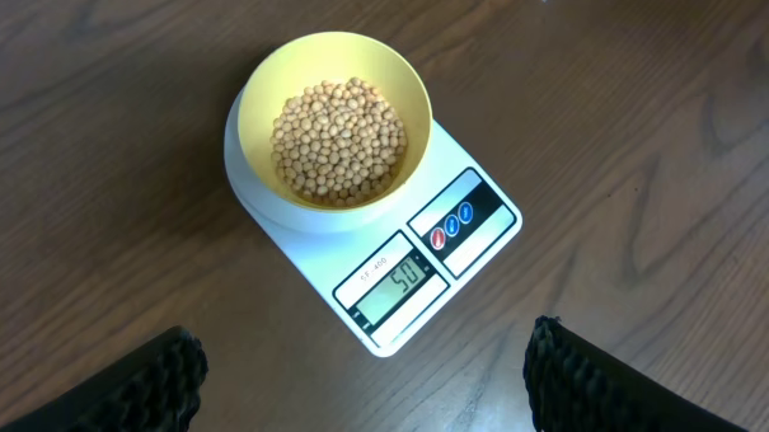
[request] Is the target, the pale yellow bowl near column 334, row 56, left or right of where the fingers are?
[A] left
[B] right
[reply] A
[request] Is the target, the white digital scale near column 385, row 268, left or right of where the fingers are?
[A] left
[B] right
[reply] B
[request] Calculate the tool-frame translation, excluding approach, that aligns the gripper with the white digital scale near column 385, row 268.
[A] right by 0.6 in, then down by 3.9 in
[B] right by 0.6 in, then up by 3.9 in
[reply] A
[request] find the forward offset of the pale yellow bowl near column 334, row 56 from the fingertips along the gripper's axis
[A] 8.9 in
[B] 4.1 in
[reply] A
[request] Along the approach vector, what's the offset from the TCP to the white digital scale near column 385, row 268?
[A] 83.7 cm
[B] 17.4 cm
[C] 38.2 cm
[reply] B
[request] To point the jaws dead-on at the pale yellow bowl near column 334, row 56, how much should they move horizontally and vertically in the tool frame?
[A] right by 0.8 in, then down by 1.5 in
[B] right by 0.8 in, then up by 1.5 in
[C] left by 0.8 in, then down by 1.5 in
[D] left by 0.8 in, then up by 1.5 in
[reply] D
